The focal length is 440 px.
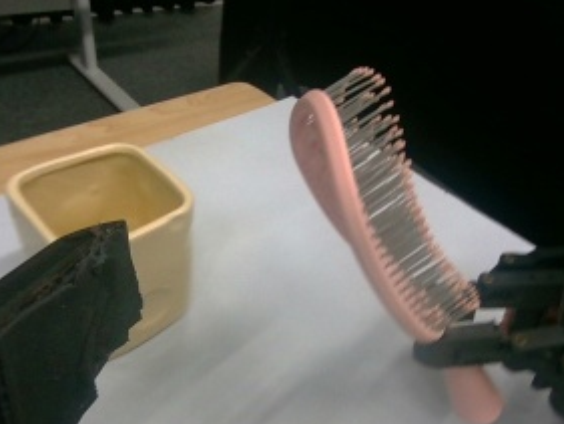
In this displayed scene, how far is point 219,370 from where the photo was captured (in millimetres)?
301

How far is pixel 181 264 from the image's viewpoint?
0.911 feet

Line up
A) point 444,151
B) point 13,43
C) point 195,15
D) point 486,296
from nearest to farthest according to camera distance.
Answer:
point 486,296 < point 444,151 < point 13,43 < point 195,15

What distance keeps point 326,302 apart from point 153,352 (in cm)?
13.9

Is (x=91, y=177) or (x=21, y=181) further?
(x=91, y=177)

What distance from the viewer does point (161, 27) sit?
222.2 cm

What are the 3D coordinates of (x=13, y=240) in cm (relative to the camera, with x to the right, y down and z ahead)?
(-21.3, 2.3, 35.7)

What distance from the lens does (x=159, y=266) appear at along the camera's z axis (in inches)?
10.28

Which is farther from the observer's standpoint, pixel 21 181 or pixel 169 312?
pixel 169 312

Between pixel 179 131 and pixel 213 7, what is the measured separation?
228.7 centimetres

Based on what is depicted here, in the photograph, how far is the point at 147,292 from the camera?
0.881 feet

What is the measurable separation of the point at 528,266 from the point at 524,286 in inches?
0.70

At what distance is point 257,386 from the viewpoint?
0.973 feet

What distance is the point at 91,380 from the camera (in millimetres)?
76

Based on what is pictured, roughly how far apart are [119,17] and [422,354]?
2419mm

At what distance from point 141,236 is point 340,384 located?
0.175 m

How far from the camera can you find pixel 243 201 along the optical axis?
1.427 ft

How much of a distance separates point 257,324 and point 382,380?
10.2cm

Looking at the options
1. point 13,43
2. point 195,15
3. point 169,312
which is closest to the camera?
point 169,312

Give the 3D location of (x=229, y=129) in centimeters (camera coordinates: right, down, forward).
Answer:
(-6.1, -9.8, 52.6)

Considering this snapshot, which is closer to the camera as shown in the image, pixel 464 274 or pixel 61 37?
pixel 464 274

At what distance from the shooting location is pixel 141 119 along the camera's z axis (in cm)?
54.6

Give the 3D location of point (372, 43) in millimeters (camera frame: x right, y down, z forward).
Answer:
(230, -426, 1098)
